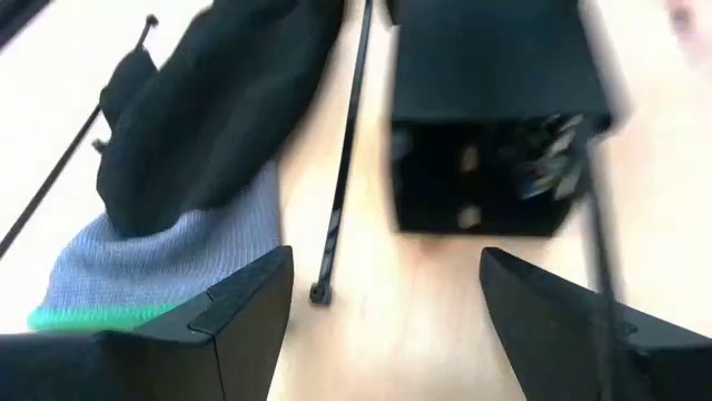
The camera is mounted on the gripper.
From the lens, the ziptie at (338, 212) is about 5.1 in away.
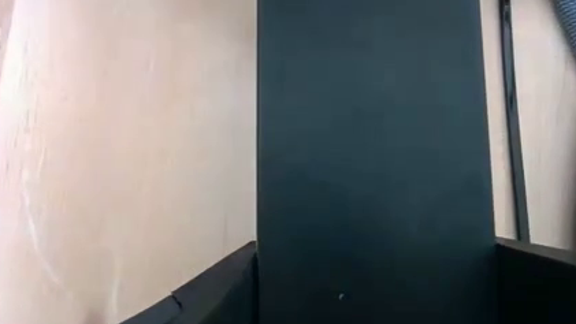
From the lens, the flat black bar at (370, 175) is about 3.6 in away.
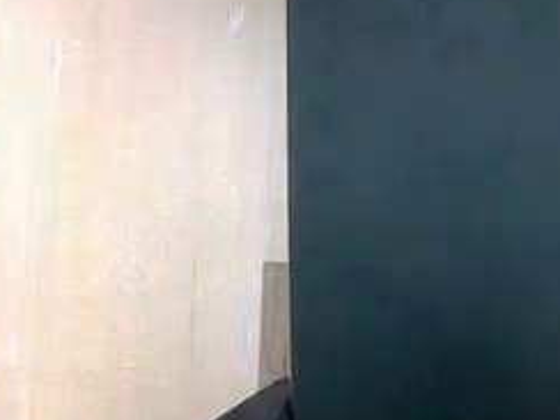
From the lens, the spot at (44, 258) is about 6.0 in away.
